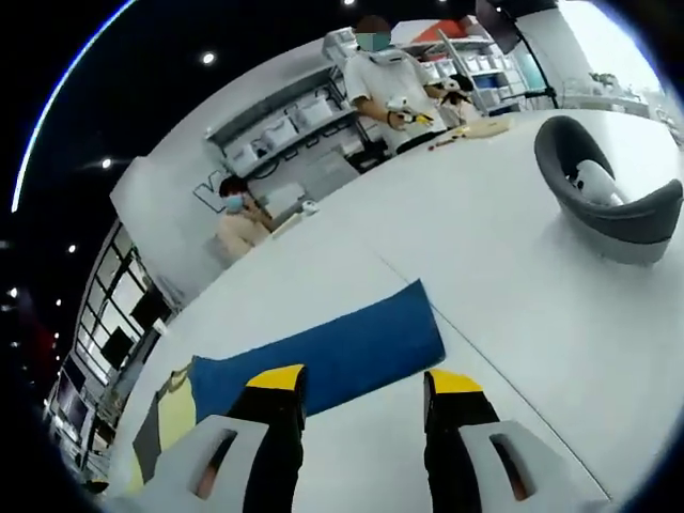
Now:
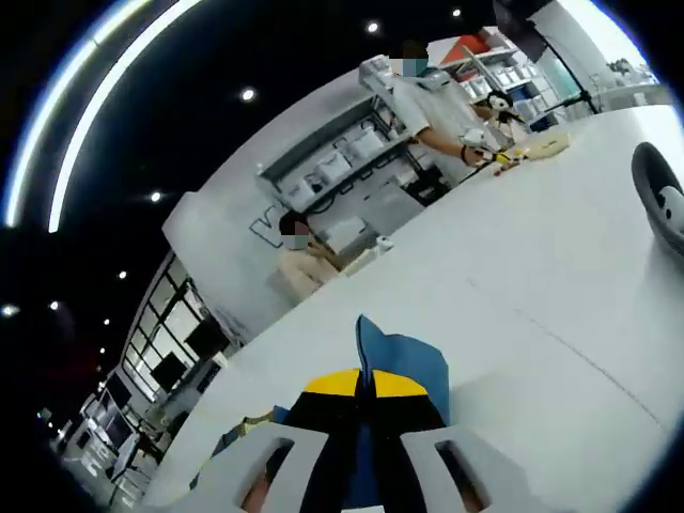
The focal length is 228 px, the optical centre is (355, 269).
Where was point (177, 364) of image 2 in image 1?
[125, 340]
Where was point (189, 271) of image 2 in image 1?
[134, 240]
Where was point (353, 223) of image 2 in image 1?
[293, 190]
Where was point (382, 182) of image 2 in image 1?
[326, 150]
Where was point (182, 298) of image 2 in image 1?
[127, 269]
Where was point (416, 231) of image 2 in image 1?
[343, 197]
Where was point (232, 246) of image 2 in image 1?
[175, 211]
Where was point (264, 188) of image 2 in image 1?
[210, 152]
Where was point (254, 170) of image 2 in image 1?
[203, 134]
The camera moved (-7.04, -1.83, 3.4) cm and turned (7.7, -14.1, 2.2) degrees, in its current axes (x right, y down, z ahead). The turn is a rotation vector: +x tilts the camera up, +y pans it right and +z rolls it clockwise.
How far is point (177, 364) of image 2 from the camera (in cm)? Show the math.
Match in image 1: (125, 340)
Lens distortion: too large to triangulate
Depth by eye ≈ 220.7 cm
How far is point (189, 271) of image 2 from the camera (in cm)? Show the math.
Match in image 1: (134, 240)
Lens distortion: too large to triangulate
Depth by eye ≈ 244.6 cm
